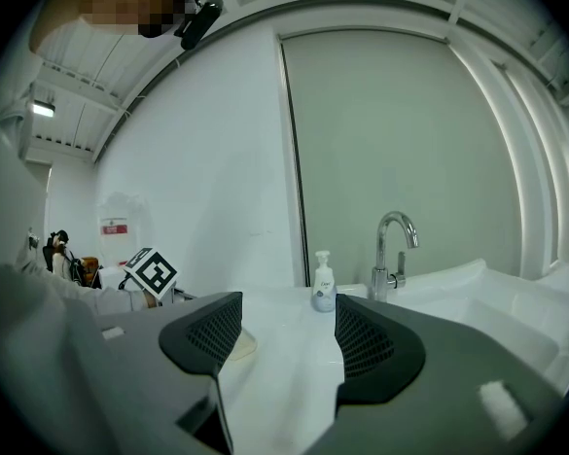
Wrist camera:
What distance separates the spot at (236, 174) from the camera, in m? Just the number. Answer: 0.544
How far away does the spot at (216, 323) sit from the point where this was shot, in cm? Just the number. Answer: 6.5
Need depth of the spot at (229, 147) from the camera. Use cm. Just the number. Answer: 55.9
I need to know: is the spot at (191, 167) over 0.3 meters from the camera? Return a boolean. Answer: true
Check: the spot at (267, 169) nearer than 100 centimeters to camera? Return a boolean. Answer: true
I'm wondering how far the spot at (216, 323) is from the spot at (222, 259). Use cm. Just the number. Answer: 53.9
